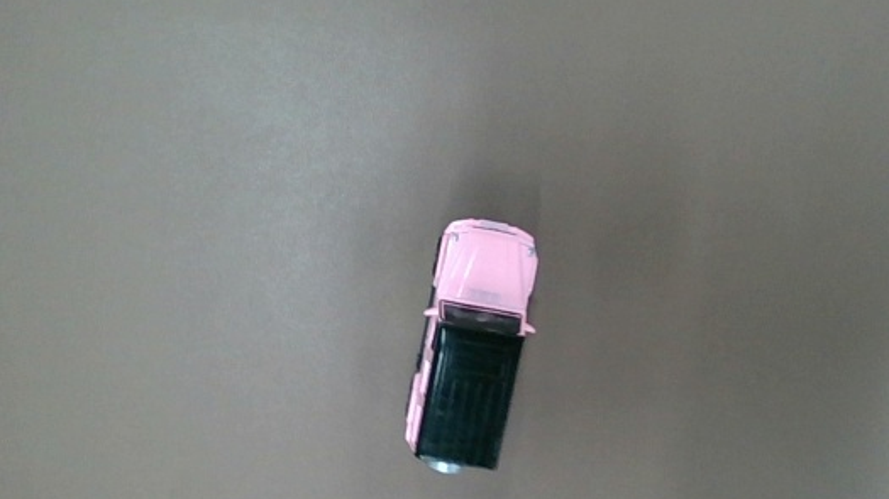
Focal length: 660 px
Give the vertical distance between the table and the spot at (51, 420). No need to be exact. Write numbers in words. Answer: zero centimetres
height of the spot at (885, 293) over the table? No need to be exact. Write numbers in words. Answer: zero centimetres
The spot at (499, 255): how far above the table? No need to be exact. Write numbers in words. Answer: three centimetres
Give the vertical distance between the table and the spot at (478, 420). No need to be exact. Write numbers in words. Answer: five centimetres
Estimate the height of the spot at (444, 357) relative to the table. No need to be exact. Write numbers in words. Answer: five centimetres
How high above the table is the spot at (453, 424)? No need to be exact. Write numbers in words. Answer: five centimetres
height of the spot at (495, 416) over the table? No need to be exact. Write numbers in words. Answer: five centimetres
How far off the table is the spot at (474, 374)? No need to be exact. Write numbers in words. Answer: five centimetres
